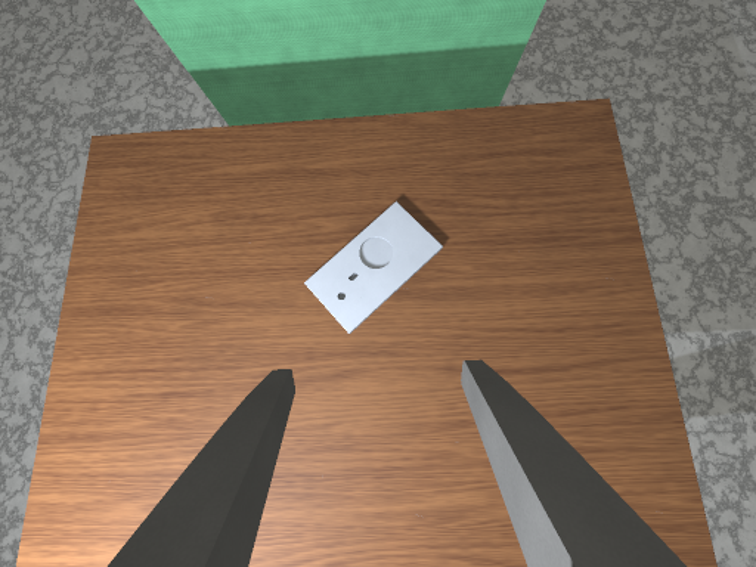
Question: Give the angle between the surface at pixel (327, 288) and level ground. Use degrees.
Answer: 0 deg

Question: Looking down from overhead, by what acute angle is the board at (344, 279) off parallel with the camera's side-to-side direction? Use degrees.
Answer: 43 deg

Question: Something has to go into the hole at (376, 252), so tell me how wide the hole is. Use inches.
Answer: 1.6 inches

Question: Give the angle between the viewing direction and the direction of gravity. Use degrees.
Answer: 12 deg

